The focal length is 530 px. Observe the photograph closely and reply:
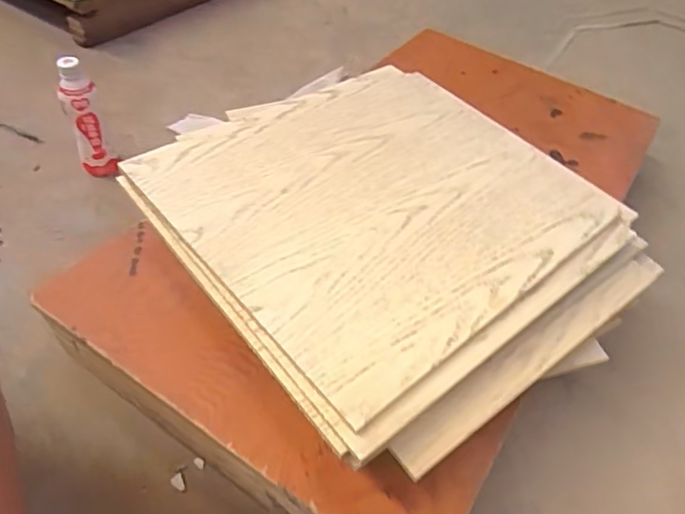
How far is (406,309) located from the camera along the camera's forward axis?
553 millimetres

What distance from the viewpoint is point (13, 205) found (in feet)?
2.969

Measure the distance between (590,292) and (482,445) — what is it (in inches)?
9.25

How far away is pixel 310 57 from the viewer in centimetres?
127.4

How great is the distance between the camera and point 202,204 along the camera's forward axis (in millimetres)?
640

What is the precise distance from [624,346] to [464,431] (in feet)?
1.255

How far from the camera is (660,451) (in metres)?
0.666

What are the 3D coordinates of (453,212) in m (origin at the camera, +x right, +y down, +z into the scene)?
(0.139, -0.056, 0.656)

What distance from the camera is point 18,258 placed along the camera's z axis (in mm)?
849

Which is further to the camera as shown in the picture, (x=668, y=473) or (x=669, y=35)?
(x=669, y=35)

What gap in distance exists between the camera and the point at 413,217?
2.121ft

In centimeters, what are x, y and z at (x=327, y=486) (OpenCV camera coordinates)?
(-1.4, 22.9, 53.4)

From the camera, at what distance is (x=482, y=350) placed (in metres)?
0.536

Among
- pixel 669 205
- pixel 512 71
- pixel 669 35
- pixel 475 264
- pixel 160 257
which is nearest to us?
pixel 475 264

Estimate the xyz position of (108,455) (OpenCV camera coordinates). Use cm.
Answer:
(-27.3, 23.3, 64.7)

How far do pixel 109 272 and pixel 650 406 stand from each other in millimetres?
740

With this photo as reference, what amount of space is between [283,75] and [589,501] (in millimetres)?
1031

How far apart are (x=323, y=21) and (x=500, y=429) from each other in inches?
45.02

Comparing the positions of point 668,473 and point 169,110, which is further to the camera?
point 169,110

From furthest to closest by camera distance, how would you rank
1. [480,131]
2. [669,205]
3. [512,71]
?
[512,71]
[669,205]
[480,131]

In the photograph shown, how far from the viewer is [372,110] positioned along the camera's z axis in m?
0.783

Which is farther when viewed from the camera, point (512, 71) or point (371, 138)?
point (512, 71)

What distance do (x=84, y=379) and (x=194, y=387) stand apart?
0.754 ft
